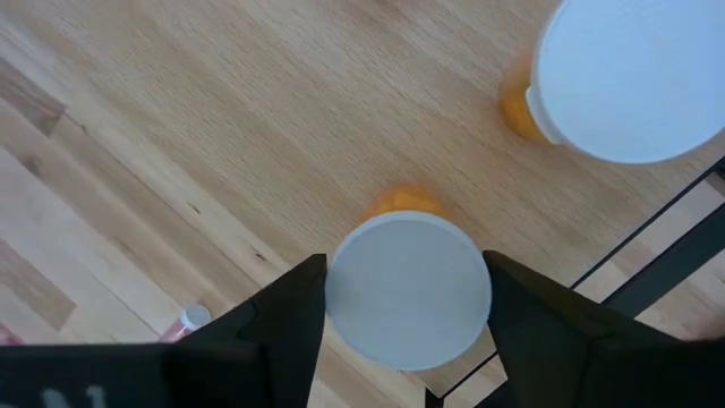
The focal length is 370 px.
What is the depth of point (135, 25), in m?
0.311
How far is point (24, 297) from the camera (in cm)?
39.5
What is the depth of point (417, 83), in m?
0.144
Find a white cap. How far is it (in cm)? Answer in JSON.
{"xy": [409, 281], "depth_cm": 9.3}
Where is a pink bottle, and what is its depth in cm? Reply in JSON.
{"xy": [189, 316], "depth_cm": 34.1}
